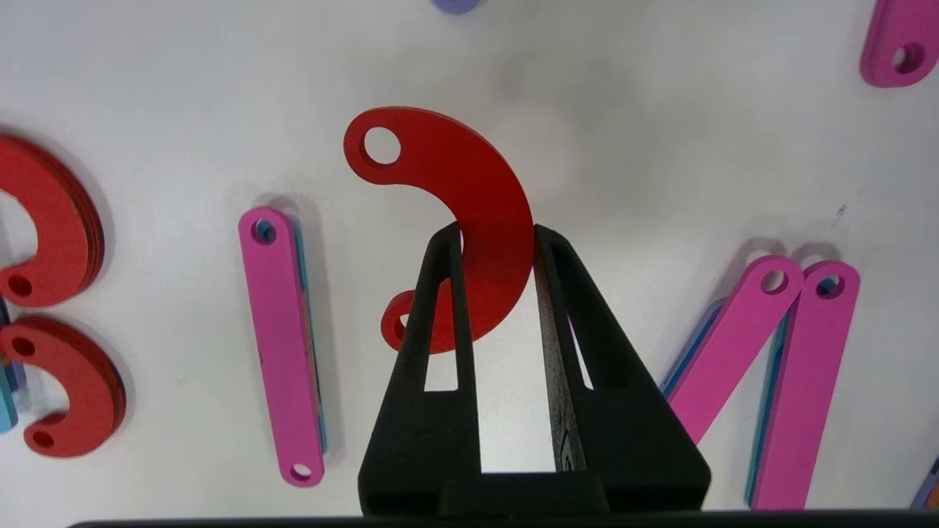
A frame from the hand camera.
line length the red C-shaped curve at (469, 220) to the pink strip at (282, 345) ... 11 centimeters
